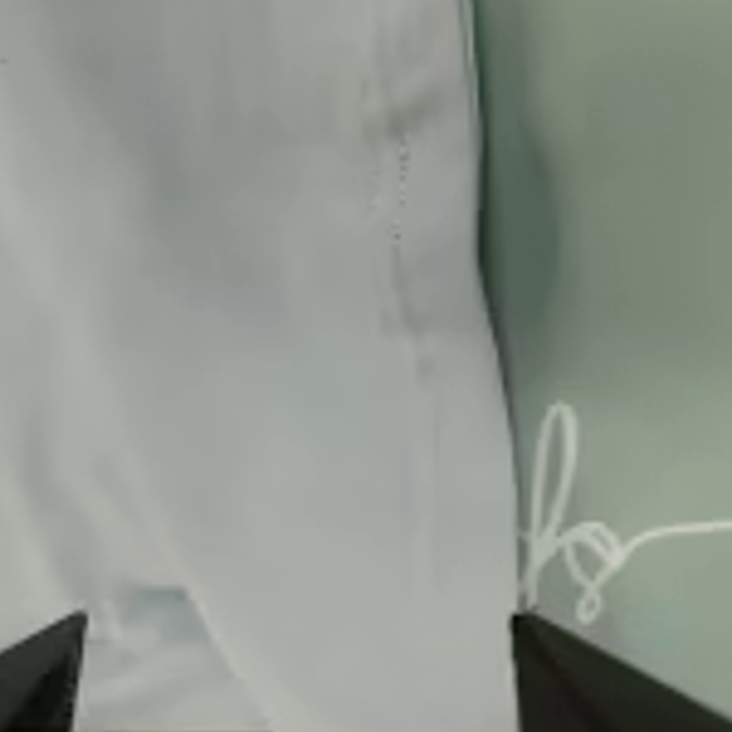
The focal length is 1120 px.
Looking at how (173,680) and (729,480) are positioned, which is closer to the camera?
(729,480)

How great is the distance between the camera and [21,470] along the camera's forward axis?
0.323m

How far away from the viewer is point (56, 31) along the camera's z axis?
27.3cm

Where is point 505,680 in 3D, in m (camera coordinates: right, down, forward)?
(0.032, 0.072, 0.253)

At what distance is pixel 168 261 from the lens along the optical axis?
10.73 inches

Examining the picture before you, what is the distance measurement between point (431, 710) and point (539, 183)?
5.02 inches

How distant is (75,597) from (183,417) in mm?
81

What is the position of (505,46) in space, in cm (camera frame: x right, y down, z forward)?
(2.6, -6.0, 21.6)

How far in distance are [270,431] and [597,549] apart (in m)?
0.083

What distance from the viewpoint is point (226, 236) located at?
261 mm

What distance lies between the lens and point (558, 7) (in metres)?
0.211

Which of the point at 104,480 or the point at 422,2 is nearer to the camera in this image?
the point at 422,2

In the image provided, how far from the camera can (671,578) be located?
8.90 inches

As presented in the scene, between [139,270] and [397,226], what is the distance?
2.98 inches

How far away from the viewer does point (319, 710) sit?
286mm

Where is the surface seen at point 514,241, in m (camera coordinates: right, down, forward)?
(0.029, -0.024, 0.225)

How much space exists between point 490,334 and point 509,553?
0.049 m

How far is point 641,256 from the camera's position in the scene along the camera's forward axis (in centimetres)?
21.4

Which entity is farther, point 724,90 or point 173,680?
point 173,680

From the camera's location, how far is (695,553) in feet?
0.729

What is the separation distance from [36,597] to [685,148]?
23.3 cm
